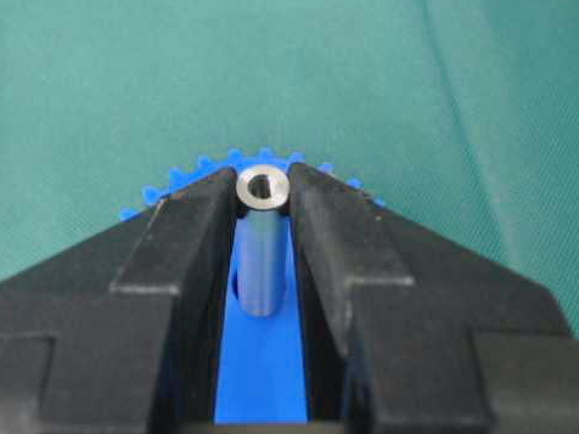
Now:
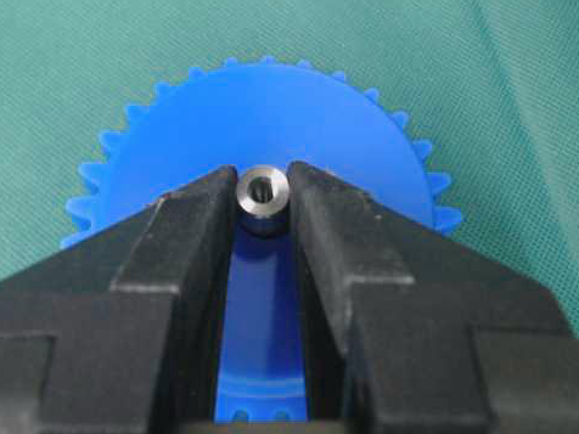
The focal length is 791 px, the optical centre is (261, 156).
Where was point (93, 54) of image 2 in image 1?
[116, 138]
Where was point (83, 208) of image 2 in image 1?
hidden
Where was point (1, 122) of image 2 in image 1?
[35, 196]
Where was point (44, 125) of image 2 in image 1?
[72, 200]
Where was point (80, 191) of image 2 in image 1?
hidden
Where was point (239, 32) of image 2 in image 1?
[243, 122]
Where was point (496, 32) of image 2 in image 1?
[469, 128]
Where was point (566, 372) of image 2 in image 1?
on the gripper
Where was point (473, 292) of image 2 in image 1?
on the gripper
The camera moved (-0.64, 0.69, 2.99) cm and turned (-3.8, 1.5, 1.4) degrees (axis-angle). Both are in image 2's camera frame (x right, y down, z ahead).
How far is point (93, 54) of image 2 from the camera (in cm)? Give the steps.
In image 1: (116, 138)
Lens distortion: small
Without the rotation = (116, 138) rotated by (3.8, -1.5, -1.4) degrees = (93, 89)
Disparity in y = 89 − 54 = 35 px
Pixels from centre = 89 − 156 = -67 px
Depth = (focal length × move down − pixels from centre × move ahead) / disparity = (791 × 0.69 − (-67) × 2.99) / 35 = (545.79 − (-200.33)) / 35 = 746.12 / 35 = 21.3 cm
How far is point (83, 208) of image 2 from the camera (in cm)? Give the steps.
In image 1: hidden, so can't triangulate
Estimated depth ≈ 18.1 cm
